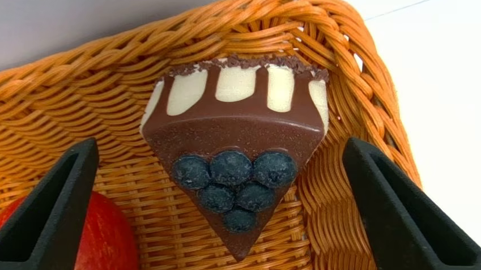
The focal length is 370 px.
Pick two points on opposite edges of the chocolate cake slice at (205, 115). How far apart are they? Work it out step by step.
True span: about 7.2 cm
Opposite edges: (156, 83), (296, 175)
Span in the image = sqrt((296 - 156)^2 + (175 - 83)^2) = 168 px
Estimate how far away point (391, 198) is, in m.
0.093
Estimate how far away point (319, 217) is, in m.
0.194
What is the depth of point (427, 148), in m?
0.219
